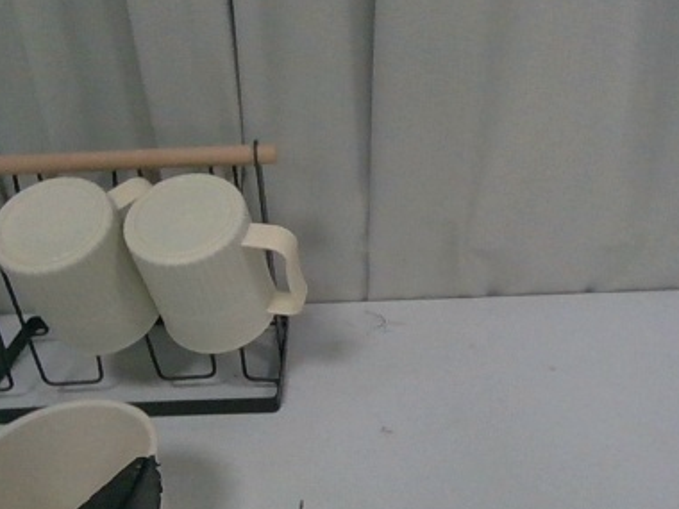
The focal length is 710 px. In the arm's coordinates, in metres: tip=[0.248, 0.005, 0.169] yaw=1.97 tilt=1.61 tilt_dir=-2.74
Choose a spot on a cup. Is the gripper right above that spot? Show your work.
Cup: at (61, 481)
Spot straight below the gripper: below the picture
Gap right in the picture ≈ -0.182 m
Gap up in the picture ≈ 0.221 m
Picture right, in the arm's axes = (cos(yaw), sin(yaw)) = (cos(1.97), sin(1.97)) = (-0.389, 0.921)
Picture up, in the arm's axes = (-sin(yaw), cos(yaw)) = (-0.921, -0.389)
Move = gap right * picture right + gap up * picture up = -0.182 * (-0.389, 0.921) + 0.221 * (-0.921, -0.389) = (-0.133, -0.254) m
Goal = tip + move = (0.248, 0.005) + (-0.133, -0.254) = (0.115, -0.249) m
Length of the move = sqrt((-0.133)^2 + (-0.254)^2) = 0.287 m
Lined up (within 0.02 m)? 0.287 >= 0.02, so no
